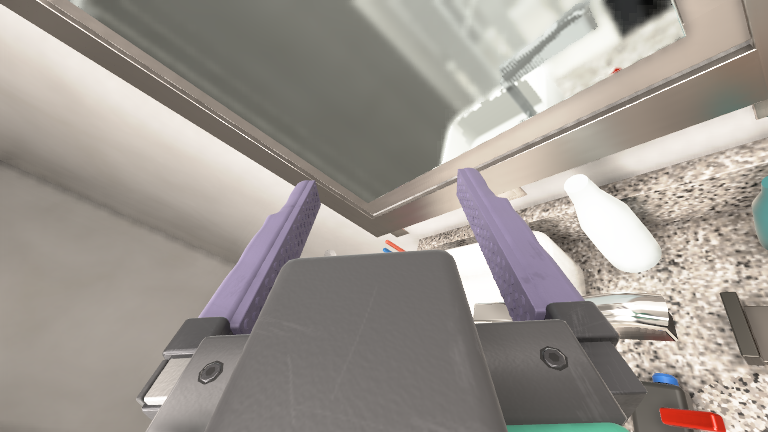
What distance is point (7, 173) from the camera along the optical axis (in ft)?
4.253

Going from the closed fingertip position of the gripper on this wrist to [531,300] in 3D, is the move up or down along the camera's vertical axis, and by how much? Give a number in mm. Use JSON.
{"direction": "down", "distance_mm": 40}

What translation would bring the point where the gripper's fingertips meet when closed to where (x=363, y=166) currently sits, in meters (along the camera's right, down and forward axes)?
(-0.047, -0.092, 0.462)

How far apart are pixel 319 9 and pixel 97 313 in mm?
1758

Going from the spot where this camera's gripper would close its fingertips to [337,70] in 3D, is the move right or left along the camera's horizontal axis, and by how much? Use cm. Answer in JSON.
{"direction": "left", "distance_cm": 7.5}

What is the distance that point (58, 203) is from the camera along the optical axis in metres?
1.370

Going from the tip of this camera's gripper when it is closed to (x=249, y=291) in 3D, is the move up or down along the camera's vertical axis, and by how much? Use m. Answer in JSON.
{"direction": "down", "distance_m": 0.041}

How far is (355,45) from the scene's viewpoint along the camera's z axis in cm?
40.9

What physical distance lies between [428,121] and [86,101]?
883mm

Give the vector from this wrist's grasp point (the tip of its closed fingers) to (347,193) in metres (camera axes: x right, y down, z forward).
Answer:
(-0.098, -0.043, 0.590)

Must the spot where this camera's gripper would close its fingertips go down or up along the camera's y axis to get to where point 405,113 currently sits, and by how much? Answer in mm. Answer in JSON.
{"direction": "up", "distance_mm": 157}

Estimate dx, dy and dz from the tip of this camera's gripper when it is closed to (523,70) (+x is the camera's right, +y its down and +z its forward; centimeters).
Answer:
(18.3, -17.5, 21.0)

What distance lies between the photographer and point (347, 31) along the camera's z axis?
396mm

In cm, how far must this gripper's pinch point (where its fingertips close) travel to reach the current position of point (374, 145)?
41.8

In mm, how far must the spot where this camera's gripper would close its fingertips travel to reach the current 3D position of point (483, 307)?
265

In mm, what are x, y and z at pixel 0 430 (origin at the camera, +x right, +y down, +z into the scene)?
(-1487, 832, 1109)

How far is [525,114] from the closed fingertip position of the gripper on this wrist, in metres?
0.362

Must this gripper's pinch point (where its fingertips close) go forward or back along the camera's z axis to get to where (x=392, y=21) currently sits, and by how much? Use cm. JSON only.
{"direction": "forward", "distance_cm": 20.2}

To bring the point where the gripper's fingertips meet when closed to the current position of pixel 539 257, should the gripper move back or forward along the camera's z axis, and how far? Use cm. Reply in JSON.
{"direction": "back", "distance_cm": 7.6}

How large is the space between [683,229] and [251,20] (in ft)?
2.517
